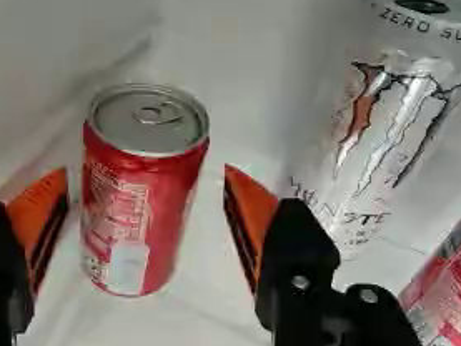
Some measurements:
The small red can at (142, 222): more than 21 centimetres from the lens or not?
nope
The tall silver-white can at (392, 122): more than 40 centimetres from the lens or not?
nope
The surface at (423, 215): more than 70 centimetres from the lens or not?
nope
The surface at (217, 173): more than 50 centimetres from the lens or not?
nope
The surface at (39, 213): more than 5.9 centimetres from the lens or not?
yep
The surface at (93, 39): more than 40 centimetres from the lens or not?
nope
